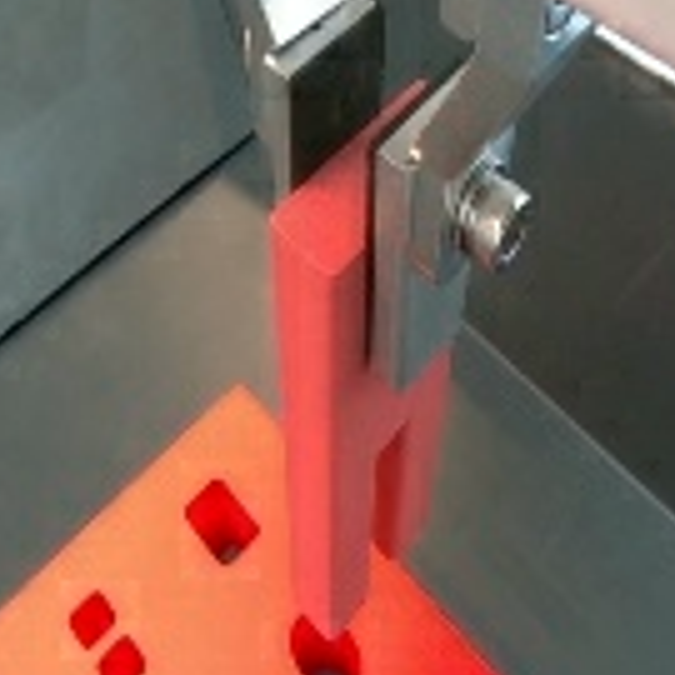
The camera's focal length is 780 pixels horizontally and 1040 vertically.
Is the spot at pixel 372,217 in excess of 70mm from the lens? Yes
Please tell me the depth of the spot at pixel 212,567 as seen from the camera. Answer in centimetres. 36.5cm
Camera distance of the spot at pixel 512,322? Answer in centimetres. 46.9cm
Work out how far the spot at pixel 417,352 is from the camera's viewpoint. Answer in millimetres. 144mm
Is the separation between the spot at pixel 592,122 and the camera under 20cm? No
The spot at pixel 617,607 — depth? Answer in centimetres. 39.9cm
